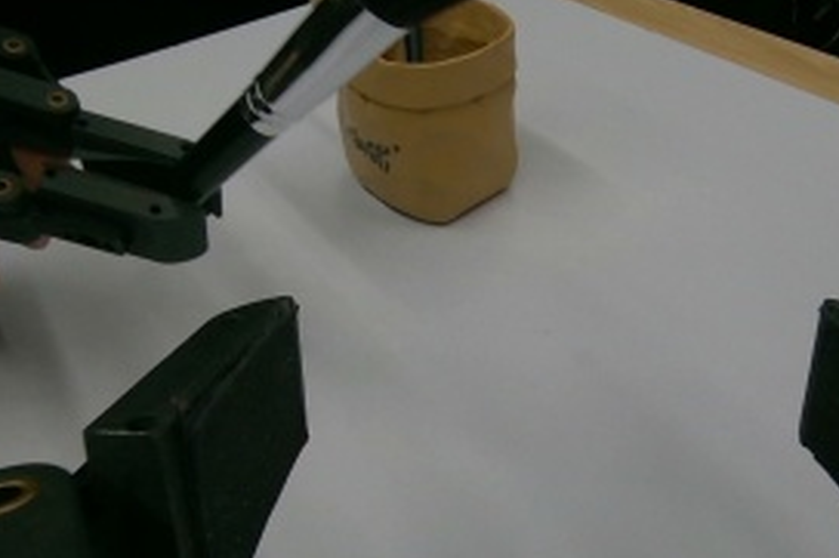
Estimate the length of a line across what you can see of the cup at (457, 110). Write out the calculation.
Actual size: about 8.4 cm
Edges: (364, 183), (513, 68)
Size in pixels = sqrt((513 - 364)^2 + (183 - 68)^2) = 188 px
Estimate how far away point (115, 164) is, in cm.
18.9
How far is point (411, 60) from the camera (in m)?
0.287
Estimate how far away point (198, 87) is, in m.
0.400
